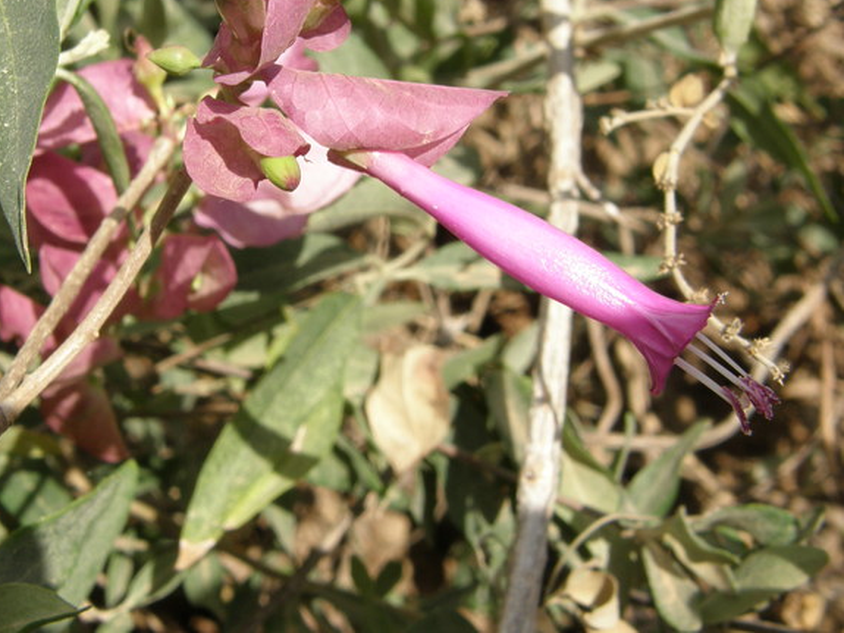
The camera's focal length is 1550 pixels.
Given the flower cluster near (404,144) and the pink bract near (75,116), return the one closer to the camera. the flower cluster
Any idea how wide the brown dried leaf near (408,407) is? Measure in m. around 0.010 m
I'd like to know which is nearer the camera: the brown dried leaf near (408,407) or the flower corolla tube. the flower corolla tube
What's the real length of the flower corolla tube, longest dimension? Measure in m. around 0.040 m
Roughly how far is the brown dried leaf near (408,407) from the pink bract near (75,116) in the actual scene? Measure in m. around 0.057 m
